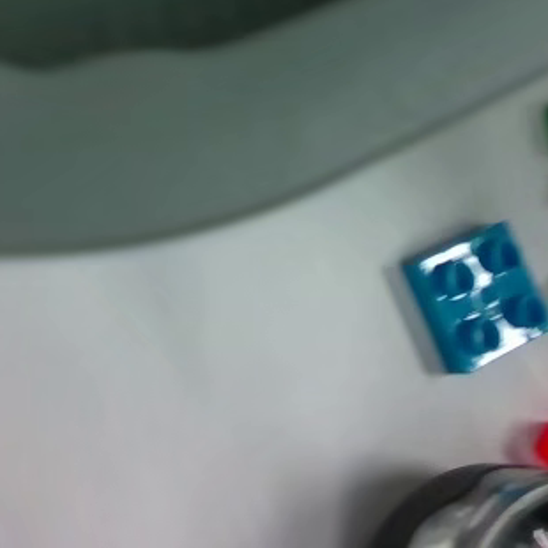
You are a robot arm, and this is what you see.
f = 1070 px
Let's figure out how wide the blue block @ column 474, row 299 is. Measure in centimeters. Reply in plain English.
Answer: The width across the blue block @ column 474, row 299 works out to 3.1 cm.
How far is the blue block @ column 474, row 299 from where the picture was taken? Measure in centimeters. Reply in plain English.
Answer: The blue block @ column 474, row 299 has a depth from the camera of 27.9 cm.
